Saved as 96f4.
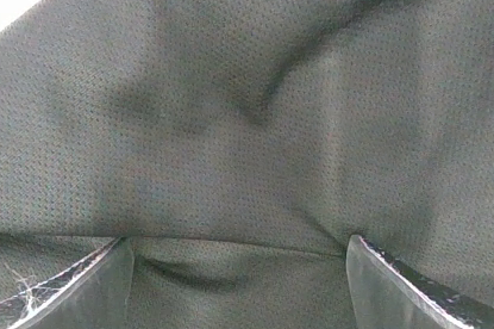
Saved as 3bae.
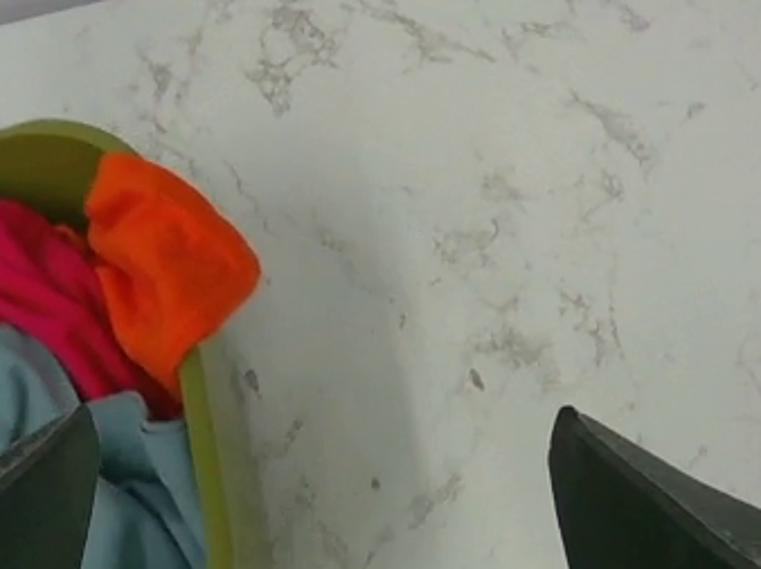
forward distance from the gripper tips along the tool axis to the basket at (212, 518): 7 centimeters
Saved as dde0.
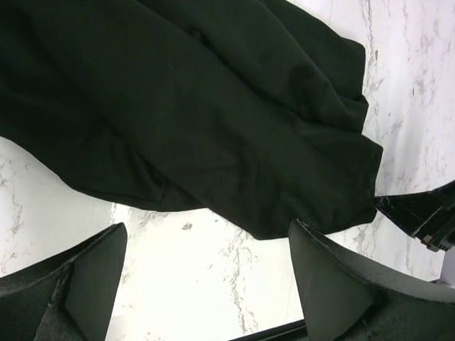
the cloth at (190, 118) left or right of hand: left
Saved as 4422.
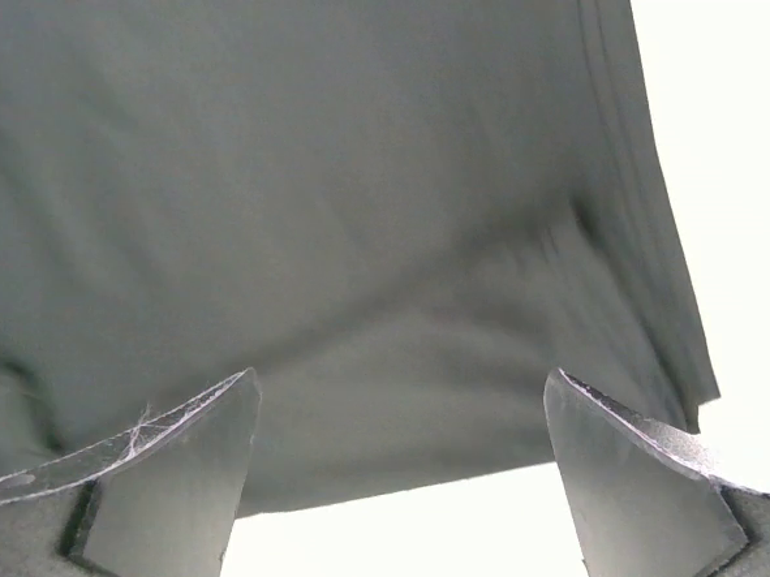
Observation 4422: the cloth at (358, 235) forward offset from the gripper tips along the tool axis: 11 centimeters
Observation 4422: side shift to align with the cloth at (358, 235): 2 centimeters to the left
